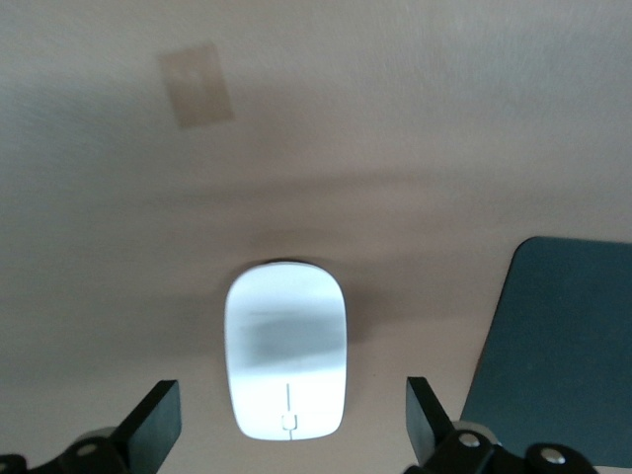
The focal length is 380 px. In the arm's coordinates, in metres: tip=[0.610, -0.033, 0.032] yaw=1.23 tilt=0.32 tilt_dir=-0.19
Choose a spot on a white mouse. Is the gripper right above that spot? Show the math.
White mouse: at (286, 318)
Where the gripper would land: (295, 344)
Gap right in the image ≈ -0.003 m
Gap up in the image ≈ 0.015 m
Image right, in the arm's axes = (cos(yaw), sin(yaw)) = (cos(1.23), sin(1.23)) = (0.334, 0.942)
Image up, in the arm's axes = (-sin(yaw), cos(yaw)) = (-0.942, 0.334)
Move = gap right × image right + gap up × image up = -0.003 × (0.334, 0.942) + 0.015 × (-0.942, 0.334) = (-0.015, 0.002) m
Target = tip + move = (0.610, -0.033) + (-0.015, 0.002) = (0.595, -0.031) m
Length of the move = √((-0.015)² + 0.002²) = 0.015 m
Lined up (within 0.02 m)? 0.015 < 0.02, so yes
